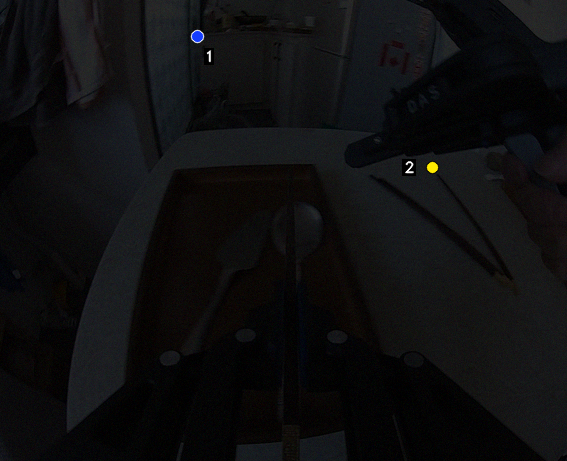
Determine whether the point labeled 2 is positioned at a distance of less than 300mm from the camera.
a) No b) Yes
a)

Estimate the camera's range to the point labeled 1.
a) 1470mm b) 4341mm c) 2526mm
a)

